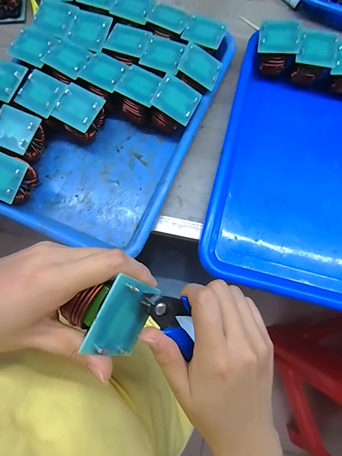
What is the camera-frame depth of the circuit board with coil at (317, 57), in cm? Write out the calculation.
Opposite edges: (323, 31), (307, 86)
True size across the view ≈ 7.2 cm
Apparent size = √((323 - 307)² + (86 - 31)²) = 57 px
Focal length ≈ 260 px
Distance from the camera = focal length × true size / apparent size = 260 × 7.2 / 57 = 32.8 cm
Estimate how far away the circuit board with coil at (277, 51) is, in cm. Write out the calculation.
Opposite edges: (276, 20), (276, 76)
True size across the view ≈ 6.9 cm
Apparent size = 76 - 20 = 56 px
Distance from the camera = focal length × true size / apparent size = 260 × 6.9 / 56 = 32.0 cm
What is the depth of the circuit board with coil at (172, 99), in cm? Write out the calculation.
Opposite edges: (158, 87), (194, 111)
True size across the view ≈ 5.1 cm
Apparent size = √((194 - 158)² + (111 - 87)²) = 43 px
Distance from the camera = focal length × true size / apparent size = 260 × 5.1 / 43 = 30.8 cm
